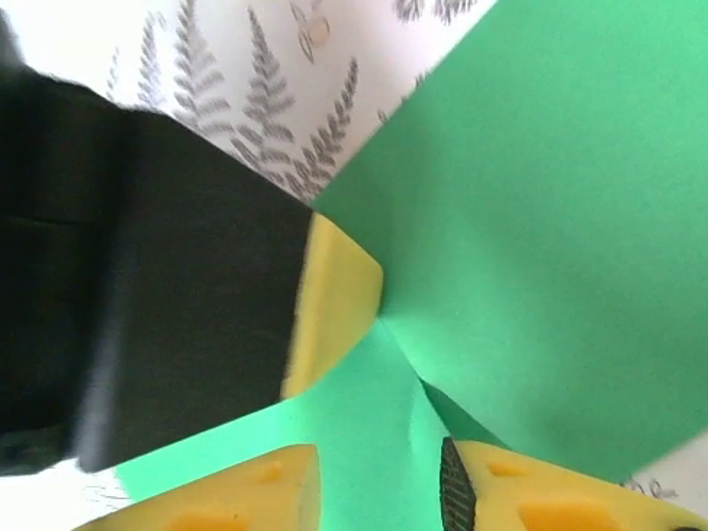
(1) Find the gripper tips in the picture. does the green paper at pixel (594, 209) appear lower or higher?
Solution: In the picture, the green paper at pixel (594, 209) appears higher than the gripper tips.
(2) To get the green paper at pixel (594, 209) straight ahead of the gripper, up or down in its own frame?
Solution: You'd move up.
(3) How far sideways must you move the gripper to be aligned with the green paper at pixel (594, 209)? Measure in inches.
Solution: It's 1.7 in to the right.
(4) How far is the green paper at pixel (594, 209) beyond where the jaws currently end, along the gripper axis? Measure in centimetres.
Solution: 3.9 cm along the approach axis.
